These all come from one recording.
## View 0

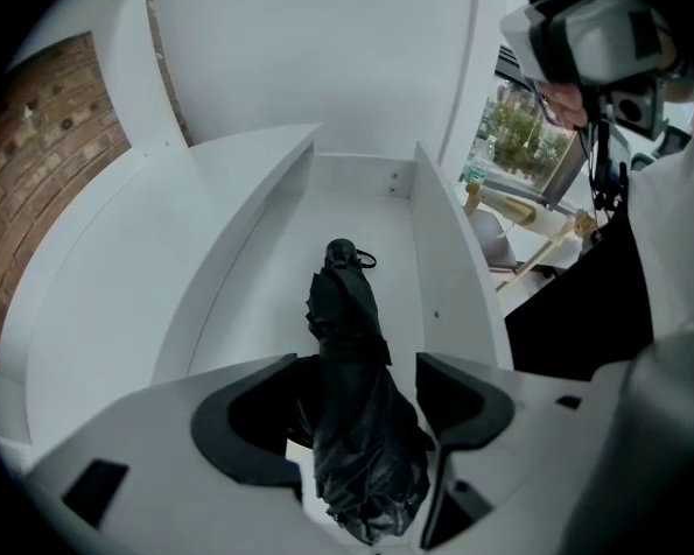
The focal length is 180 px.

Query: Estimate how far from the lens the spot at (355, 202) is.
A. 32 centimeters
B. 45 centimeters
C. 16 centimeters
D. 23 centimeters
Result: A. 32 centimeters
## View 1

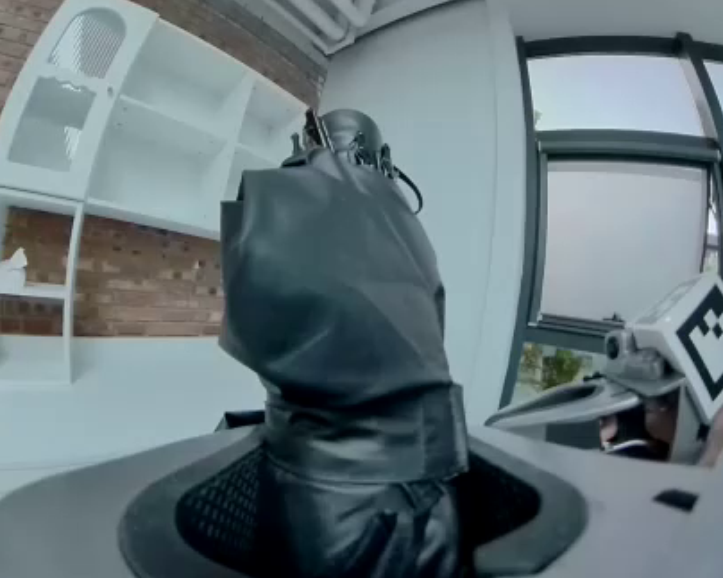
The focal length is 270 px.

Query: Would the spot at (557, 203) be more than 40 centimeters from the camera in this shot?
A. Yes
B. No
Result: A. Yes
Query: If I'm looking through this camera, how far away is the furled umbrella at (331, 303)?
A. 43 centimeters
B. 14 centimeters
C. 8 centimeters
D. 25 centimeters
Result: C. 8 centimeters
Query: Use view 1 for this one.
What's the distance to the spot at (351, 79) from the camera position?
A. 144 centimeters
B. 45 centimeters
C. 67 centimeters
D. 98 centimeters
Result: A. 144 centimeters
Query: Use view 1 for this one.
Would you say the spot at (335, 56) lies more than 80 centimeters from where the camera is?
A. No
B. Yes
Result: B. Yes
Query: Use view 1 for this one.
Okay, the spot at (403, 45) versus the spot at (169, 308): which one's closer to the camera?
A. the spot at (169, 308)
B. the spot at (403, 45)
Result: A. the spot at (169, 308)
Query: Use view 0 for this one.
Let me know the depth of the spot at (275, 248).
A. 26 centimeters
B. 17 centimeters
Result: A. 26 centimeters
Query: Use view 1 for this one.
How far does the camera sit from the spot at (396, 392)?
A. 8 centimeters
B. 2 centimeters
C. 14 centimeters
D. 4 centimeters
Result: A. 8 centimeters
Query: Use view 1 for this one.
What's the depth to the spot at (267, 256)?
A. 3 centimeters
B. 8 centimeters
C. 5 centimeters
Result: B. 8 centimeters
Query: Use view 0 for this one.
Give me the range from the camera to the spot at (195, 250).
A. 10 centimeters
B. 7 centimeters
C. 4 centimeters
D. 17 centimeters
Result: A. 10 centimeters
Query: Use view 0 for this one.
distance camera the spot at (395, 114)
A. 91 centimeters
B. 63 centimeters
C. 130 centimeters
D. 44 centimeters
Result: D. 44 centimeters
